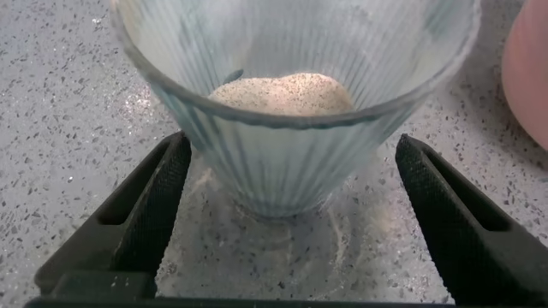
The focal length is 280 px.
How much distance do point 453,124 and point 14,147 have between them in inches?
10.59

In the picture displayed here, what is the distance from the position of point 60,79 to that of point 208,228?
14.8 cm

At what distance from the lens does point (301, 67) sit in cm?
17.4

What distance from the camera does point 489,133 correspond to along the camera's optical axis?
0.553 feet

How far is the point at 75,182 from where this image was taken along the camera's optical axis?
15.6cm

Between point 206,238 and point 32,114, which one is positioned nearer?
point 206,238

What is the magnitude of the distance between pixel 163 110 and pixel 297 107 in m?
0.085

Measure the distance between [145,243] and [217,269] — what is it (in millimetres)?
65

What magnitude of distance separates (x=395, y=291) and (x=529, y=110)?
0.113m

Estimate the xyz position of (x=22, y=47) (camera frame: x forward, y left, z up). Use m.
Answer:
(0.200, 0.179, 0.077)

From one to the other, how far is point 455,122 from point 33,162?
0.256 metres

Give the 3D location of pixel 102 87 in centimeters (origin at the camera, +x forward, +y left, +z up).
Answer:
(18.4, 11.1, 4.4)

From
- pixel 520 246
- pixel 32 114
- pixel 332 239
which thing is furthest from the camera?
pixel 32 114

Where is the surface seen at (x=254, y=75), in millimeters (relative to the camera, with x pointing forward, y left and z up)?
(176, 9, 49)

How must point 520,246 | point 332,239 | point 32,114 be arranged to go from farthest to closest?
point 32,114
point 332,239
point 520,246

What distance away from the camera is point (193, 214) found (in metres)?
0.147

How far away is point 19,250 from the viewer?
0.140 metres

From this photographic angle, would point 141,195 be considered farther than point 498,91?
No

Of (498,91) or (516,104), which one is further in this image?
(498,91)

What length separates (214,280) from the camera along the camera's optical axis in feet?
0.439

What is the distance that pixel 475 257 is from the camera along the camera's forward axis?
73 mm

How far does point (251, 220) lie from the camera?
146 millimetres

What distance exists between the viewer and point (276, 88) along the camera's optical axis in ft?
0.575
